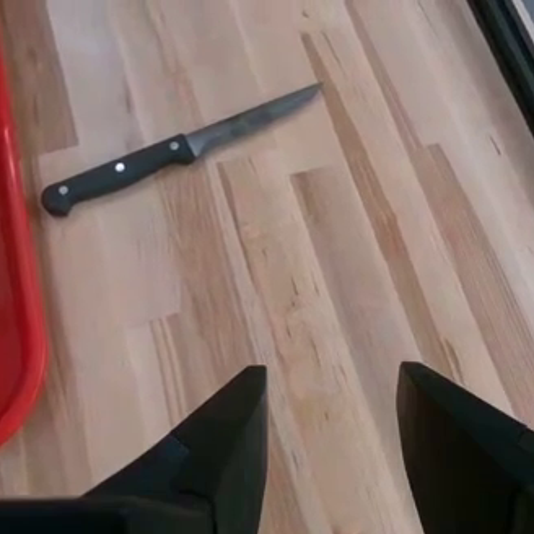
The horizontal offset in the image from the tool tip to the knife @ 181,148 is eight centimetres left.
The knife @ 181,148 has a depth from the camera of thirty-six centimetres.
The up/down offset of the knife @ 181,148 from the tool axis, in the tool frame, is two centimetres up.
